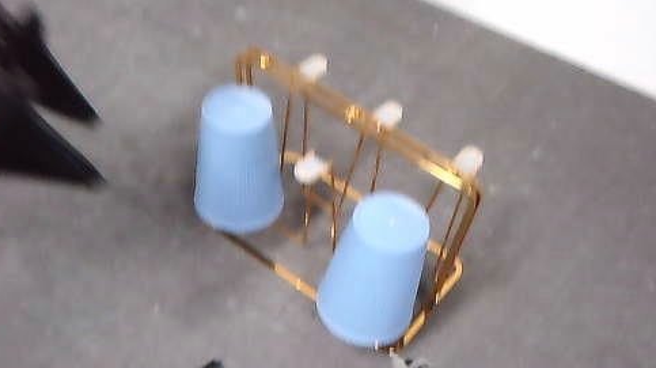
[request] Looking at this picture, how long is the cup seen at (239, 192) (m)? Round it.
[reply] 0.13 m
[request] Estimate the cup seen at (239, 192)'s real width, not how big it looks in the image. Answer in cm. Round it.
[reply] 6 cm
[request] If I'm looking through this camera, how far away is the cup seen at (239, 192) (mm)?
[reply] 506 mm
